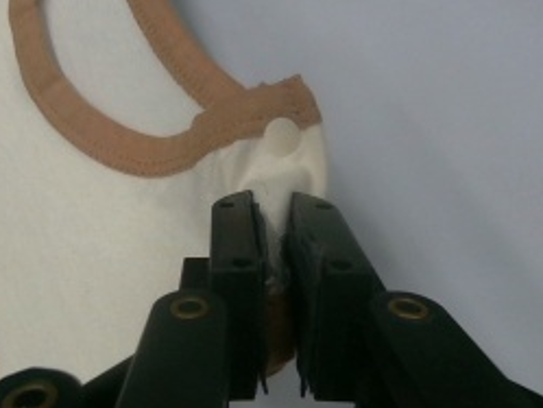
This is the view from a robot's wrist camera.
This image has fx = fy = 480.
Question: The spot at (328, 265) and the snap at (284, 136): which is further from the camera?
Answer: the snap at (284, 136)

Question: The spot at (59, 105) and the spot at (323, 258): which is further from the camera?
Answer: the spot at (59, 105)

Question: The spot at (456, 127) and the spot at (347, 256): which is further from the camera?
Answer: the spot at (456, 127)

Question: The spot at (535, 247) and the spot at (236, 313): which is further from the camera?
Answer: the spot at (535, 247)

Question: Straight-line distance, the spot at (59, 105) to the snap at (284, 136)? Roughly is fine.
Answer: 10 cm

